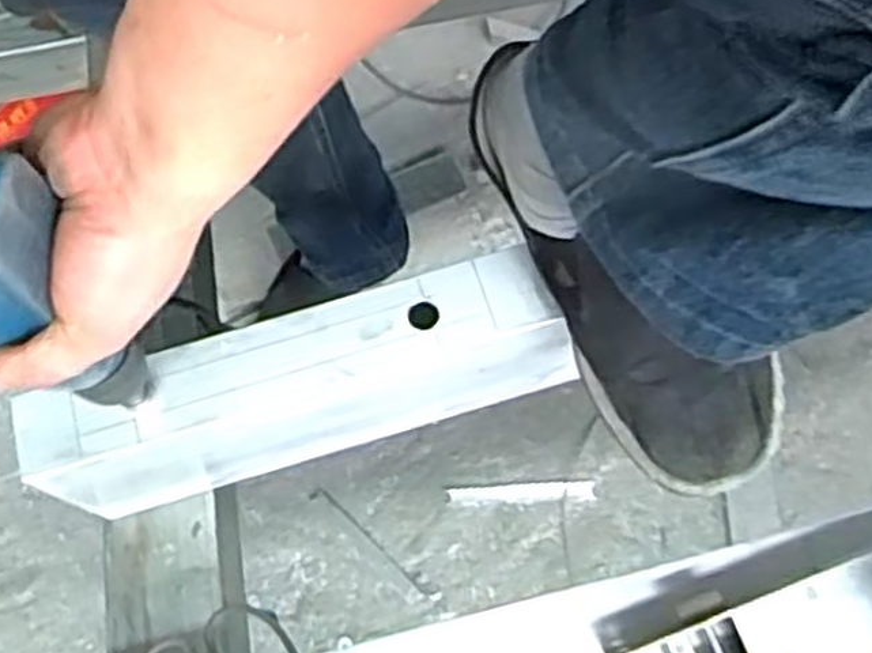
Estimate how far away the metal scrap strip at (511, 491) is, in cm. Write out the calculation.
Endpoints: (448, 499), (595, 489)
True size ≈ 15.9 cm
Apparent size = √((595 − 448)² + (499 − 489)²) = 147 px
Focal length ≈ 990 px
Distance from the camera = focal length × true size ÷ apparent size = 990 × 15.9 ÷ 147 = 107.1 cm
